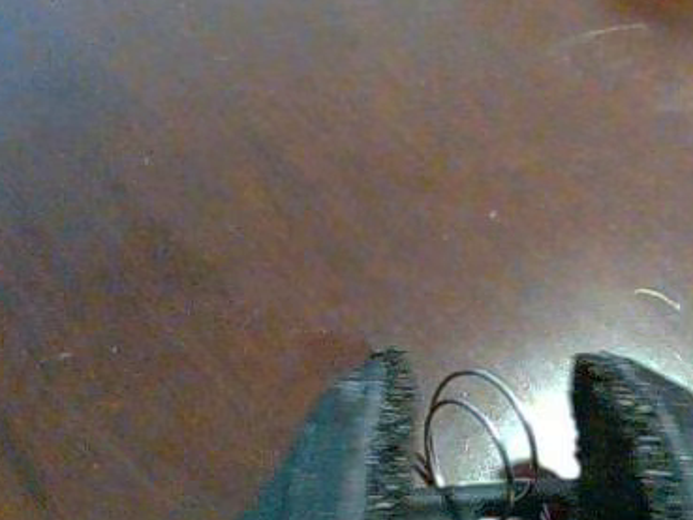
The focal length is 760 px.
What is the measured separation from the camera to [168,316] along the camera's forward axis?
0.14 metres

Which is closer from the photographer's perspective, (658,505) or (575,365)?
(658,505)

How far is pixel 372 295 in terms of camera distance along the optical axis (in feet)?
0.46

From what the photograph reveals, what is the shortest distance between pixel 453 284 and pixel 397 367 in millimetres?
52

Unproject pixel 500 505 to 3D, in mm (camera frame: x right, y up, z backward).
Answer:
(21, -34, -102)

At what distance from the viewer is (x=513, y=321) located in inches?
5.38

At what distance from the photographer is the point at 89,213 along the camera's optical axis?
149 millimetres

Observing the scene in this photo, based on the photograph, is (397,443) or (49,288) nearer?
(397,443)

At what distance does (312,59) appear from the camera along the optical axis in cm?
18.6

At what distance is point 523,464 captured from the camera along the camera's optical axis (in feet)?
0.36

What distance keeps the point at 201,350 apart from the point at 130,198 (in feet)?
0.13

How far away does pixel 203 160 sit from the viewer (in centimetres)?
16.1

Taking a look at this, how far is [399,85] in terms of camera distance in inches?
7.15

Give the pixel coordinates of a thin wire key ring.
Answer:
(476, 421)

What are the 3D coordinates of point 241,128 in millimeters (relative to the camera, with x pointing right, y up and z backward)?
(-22, 28, -168)

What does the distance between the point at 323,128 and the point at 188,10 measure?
0.06 meters

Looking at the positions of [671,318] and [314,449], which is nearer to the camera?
[314,449]

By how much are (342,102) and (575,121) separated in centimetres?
5.5
